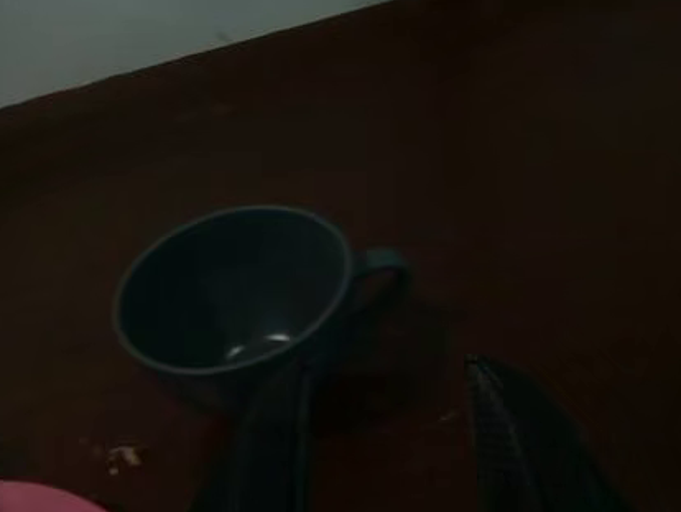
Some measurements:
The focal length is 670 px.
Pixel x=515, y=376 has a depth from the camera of 3.9in.
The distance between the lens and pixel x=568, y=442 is 3.2in.
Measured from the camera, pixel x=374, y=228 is 15.9in away.
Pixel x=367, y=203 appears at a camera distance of 16.7in.
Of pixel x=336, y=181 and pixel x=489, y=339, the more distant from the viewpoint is pixel x=336, y=181.
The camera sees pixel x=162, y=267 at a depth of 12.3in.
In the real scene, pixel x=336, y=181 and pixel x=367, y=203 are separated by 1.4in, point to point.
